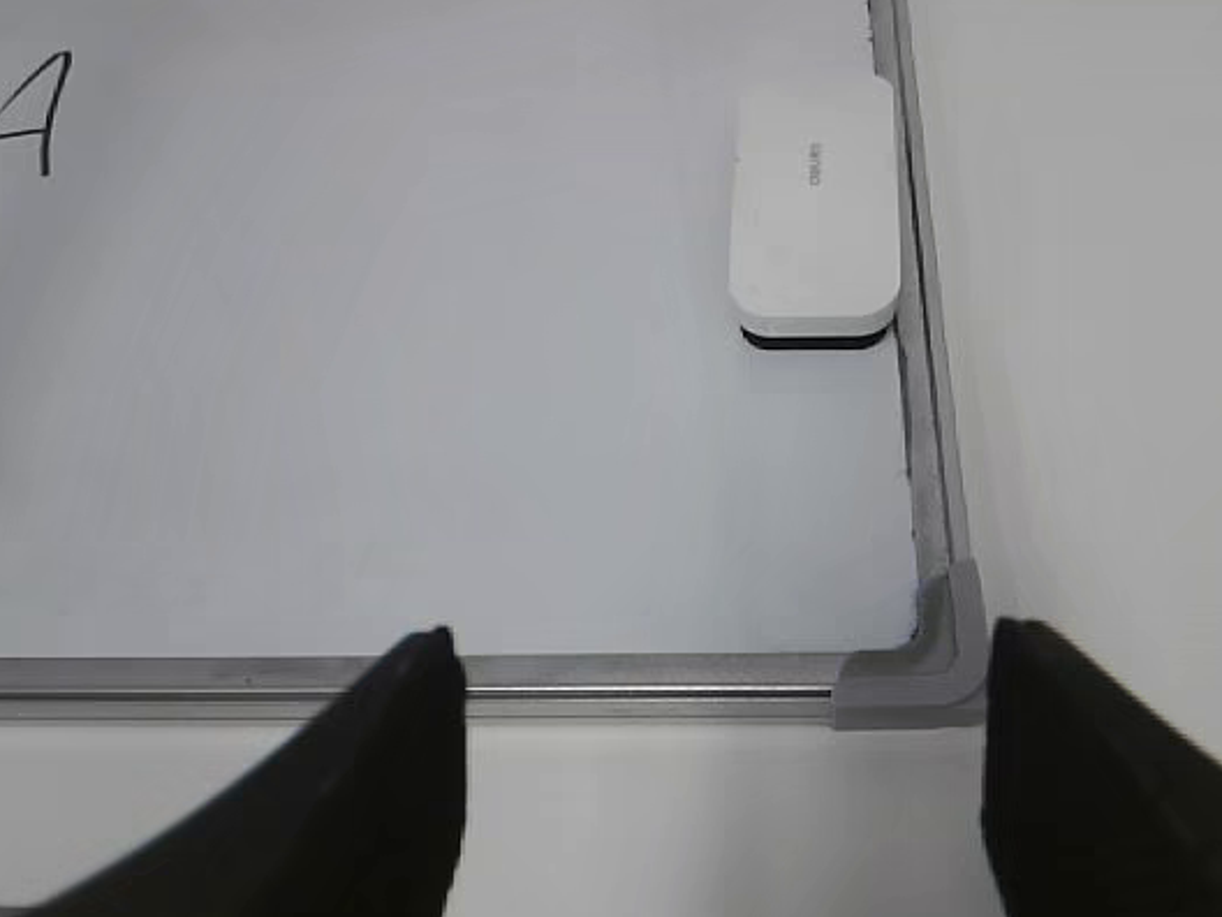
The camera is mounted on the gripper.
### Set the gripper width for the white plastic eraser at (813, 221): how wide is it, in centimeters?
Approx. 6.6 cm.

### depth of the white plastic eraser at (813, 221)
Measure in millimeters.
Approx. 449 mm.

